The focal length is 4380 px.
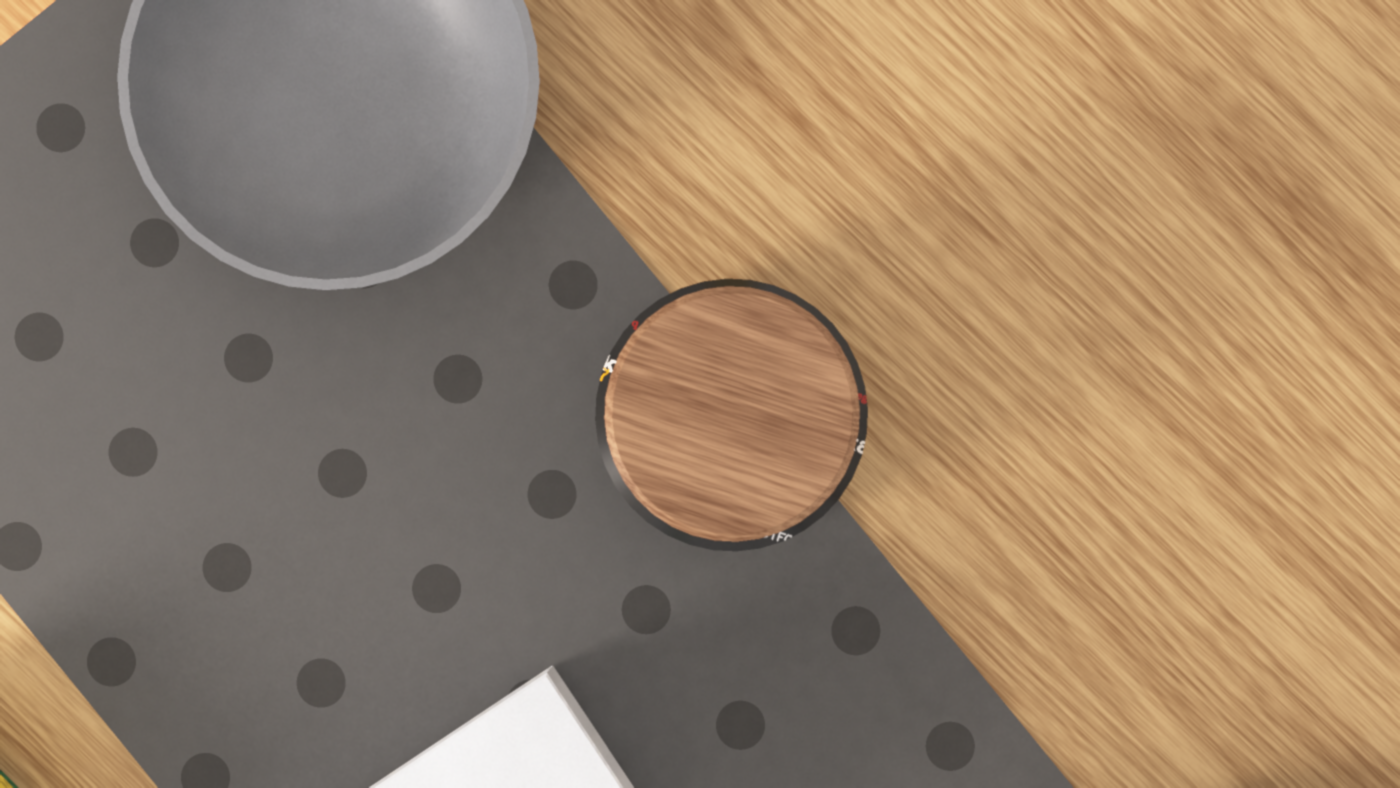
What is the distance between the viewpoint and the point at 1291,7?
1282mm

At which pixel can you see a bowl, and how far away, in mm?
(328, 127), 1277 mm

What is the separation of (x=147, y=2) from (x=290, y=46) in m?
0.048

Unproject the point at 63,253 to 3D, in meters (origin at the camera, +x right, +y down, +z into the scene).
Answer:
(-0.186, -0.041, 1.280)

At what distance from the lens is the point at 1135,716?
1.278m

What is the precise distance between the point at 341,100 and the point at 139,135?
63 mm

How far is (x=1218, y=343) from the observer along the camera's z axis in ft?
4.201

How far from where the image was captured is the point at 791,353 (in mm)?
1150

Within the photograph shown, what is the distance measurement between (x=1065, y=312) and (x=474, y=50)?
18.8 cm

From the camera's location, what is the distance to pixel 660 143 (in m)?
1.281

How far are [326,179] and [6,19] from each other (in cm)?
81.8

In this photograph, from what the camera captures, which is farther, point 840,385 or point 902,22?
point 902,22

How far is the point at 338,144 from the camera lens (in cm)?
127.6

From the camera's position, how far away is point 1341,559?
1.279 m

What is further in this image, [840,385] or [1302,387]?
[1302,387]

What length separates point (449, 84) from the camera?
1.276 meters

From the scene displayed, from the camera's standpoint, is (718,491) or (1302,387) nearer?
(718,491)

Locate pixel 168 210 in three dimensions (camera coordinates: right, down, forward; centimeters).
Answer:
(-15.1, -5.2, 124.6)
